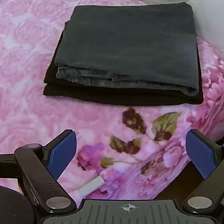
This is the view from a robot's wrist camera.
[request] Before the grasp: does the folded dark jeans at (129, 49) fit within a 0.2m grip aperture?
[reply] no
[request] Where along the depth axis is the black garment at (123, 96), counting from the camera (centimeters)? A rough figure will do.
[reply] 48cm
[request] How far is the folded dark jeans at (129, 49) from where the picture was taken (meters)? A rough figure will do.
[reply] 0.51m
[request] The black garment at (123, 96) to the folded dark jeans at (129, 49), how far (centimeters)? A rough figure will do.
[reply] 10cm
